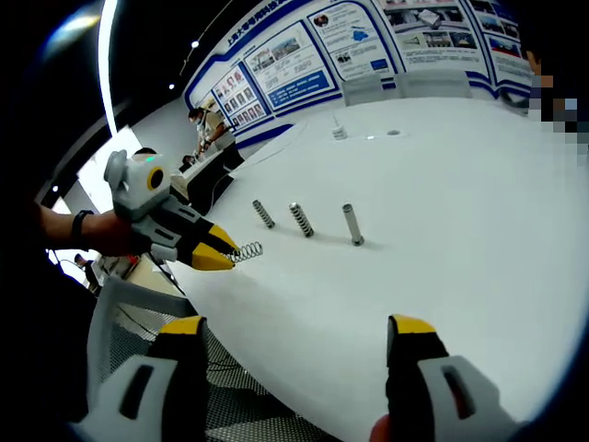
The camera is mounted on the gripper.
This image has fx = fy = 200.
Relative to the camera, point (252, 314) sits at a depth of 9 inches.
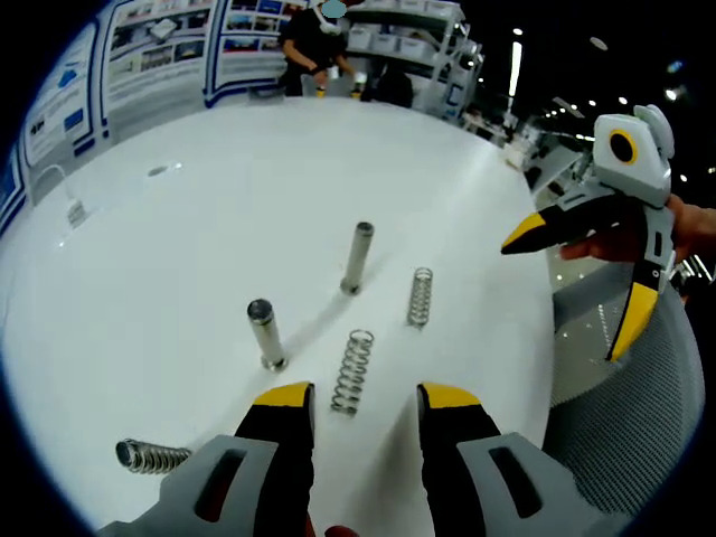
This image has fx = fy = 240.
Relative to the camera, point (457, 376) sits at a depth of 6 inches.
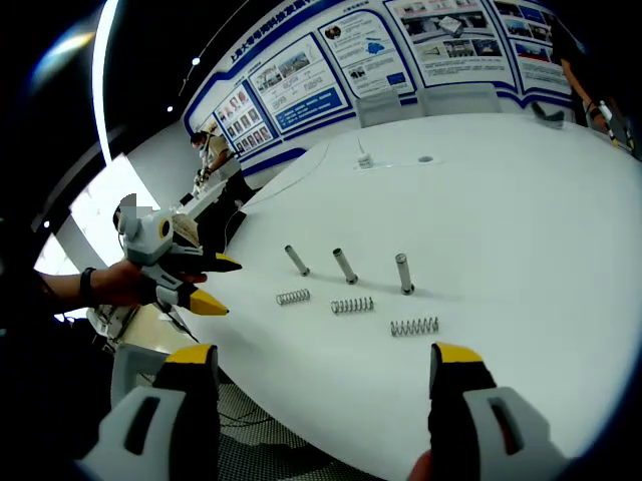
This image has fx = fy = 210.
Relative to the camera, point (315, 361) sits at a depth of 9 inches.
